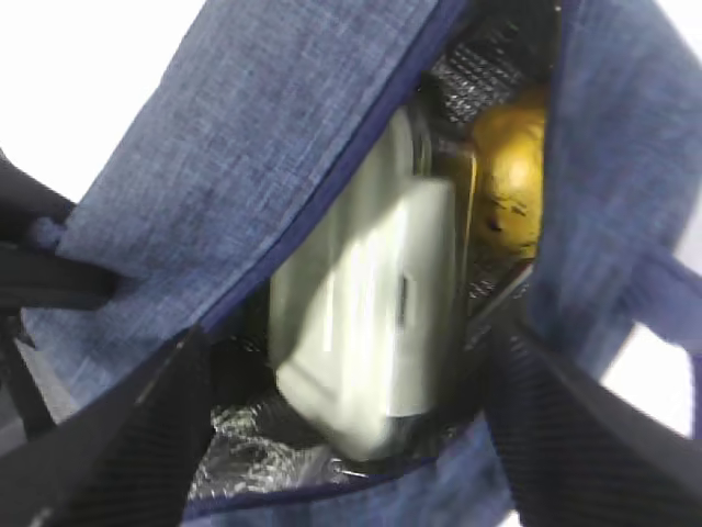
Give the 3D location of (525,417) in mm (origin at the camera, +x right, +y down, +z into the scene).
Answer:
(31, 31, 98)

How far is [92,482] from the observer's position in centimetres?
6.6

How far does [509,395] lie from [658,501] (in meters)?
0.045

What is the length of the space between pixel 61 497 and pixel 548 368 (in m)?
0.075

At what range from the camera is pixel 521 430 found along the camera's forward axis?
10.0 cm

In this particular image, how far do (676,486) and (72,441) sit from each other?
76 millimetres

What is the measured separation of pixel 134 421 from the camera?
80 millimetres

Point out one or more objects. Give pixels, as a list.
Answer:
- lunch box (372,318)
- pear (510,181)

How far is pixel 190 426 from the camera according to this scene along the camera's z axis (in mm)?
105

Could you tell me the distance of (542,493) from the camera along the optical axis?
0.093 metres

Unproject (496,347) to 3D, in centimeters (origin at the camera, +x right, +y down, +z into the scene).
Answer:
(3.0, 2.2, 11.2)

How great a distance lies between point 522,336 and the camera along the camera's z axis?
106mm

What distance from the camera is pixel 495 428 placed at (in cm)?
11.4

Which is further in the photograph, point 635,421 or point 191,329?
point 191,329

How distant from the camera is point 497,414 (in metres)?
0.112
